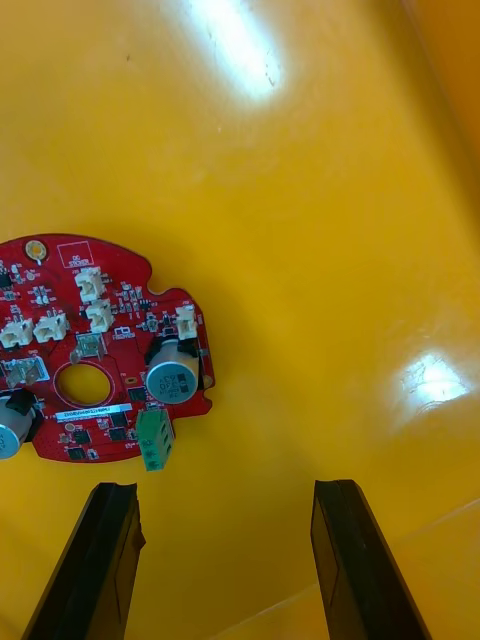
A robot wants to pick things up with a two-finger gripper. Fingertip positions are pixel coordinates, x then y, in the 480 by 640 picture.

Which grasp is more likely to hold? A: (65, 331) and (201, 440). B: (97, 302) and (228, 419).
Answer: B

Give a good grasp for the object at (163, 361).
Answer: [[131, 318], [227, 380]]

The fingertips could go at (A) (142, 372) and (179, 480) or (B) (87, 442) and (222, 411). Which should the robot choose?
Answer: B

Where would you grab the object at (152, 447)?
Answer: [[113, 438], [198, 426]]

